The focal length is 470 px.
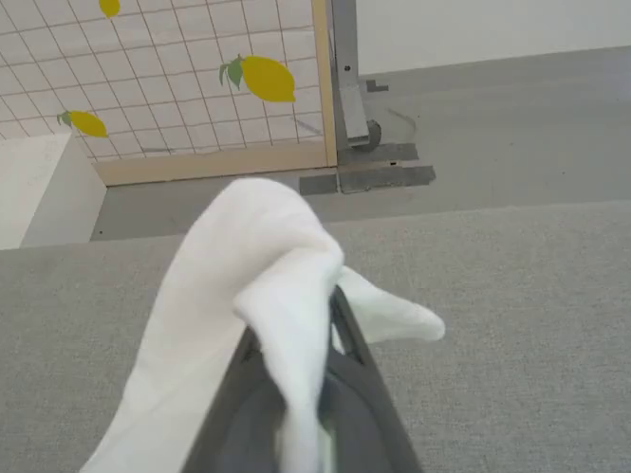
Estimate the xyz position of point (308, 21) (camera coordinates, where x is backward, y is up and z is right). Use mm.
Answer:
(-694, 318, -11)

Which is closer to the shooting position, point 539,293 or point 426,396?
point 426,396

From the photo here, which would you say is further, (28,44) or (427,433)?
(28,44)

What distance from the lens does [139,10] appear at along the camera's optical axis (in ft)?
2.188

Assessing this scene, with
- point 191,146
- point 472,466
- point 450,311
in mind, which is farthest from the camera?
point 191,146

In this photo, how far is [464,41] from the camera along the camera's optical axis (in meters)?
0.910

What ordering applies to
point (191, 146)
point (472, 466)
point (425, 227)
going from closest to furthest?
point (472, 466) → point (425, 227) → point (191, 146)

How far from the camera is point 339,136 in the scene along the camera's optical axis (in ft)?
3.019

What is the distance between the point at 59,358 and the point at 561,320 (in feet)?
1.025

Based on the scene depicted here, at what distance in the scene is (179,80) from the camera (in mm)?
757

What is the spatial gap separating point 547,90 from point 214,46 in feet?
2.236

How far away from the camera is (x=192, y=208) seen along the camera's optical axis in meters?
0.875

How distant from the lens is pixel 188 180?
932mm

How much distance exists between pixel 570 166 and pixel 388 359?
73.9 cm

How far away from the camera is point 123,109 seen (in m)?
0.797

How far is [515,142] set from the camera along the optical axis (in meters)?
0.902

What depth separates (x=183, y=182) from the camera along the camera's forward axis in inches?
36.61

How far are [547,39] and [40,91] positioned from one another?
0.931 metres

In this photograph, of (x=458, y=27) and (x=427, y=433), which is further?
(x=458, y=27)

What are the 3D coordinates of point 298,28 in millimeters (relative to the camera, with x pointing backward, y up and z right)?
(-701, 310, -26)

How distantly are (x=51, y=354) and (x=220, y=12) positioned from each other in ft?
1.837

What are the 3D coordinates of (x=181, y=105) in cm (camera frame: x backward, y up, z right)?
(-79.5, 22.6, -23.2)

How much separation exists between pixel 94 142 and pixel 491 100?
2.604 ft
